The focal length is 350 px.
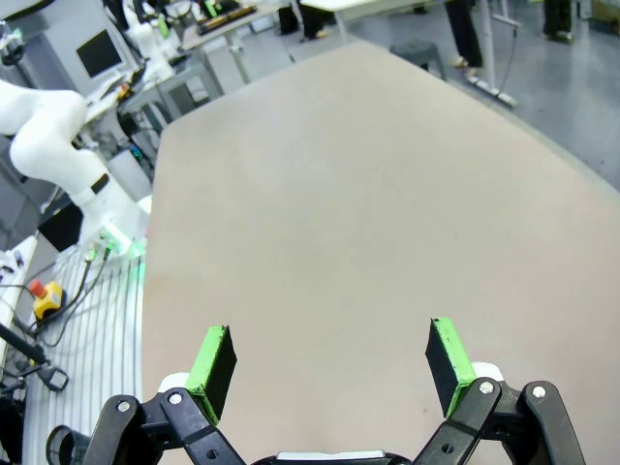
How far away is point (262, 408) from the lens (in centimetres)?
30.2

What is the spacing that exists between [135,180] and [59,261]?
1502 mm

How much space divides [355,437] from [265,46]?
509.8 centimetres

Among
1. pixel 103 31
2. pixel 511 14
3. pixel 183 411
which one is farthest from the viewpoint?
pixel 511 14

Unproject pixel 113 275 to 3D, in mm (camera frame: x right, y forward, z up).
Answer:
(-462, 742, -82)

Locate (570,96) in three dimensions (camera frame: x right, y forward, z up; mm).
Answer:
(1816, 1829, 1007)

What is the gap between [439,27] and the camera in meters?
3.255

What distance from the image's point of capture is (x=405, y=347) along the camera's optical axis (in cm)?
30.0

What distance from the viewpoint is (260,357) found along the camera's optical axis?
33.9cm

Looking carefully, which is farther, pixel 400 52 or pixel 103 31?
pixel 103 31

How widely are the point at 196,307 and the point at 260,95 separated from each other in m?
0.581

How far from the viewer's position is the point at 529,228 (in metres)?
0.336

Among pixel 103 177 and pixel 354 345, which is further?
pixel 103 177

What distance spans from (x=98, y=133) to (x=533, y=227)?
2423 millimetres

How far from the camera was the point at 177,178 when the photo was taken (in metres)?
0.643

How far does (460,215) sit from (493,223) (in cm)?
4.0

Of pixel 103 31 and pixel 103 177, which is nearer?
pixel 103 177

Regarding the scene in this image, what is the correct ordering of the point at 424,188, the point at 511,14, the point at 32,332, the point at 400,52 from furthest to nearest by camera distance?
the point at 511,14
the point at 400,52
the point at 32,332
the point at 424,188

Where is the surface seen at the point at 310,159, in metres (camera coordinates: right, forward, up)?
(0.001, 0.542, 0.127)

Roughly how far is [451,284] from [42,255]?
3.575 m

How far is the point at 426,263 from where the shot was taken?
352 mm

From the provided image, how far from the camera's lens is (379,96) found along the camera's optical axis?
621 millimetres

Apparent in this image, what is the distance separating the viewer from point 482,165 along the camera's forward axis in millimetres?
420
